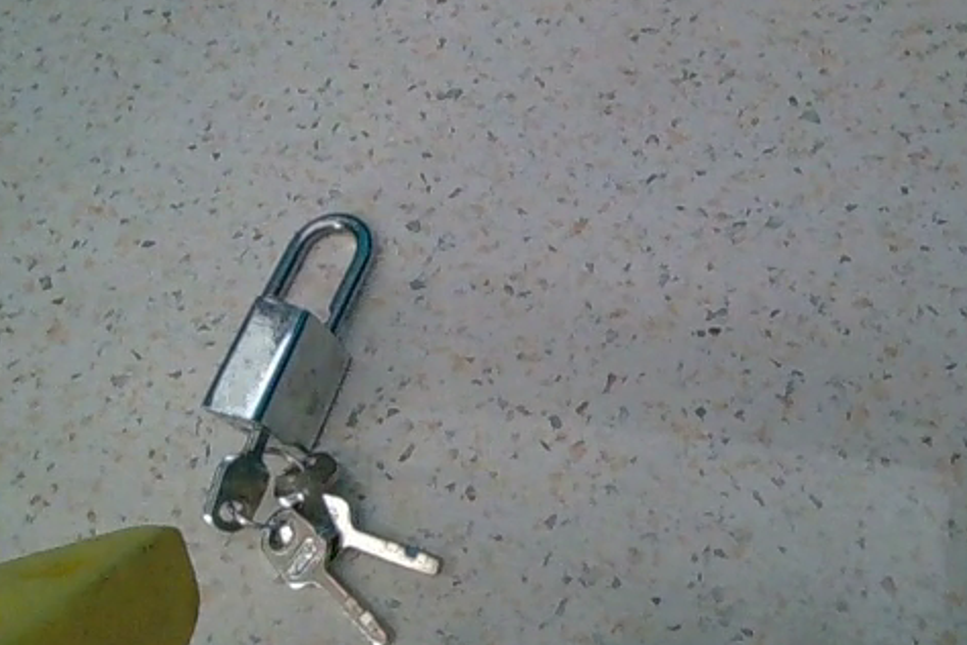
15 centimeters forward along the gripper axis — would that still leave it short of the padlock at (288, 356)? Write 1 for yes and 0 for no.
0

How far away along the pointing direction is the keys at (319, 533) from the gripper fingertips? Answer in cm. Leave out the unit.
6.1

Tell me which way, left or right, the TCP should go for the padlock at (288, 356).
left

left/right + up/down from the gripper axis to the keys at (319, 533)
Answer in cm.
left by 5.7, down by 5.5

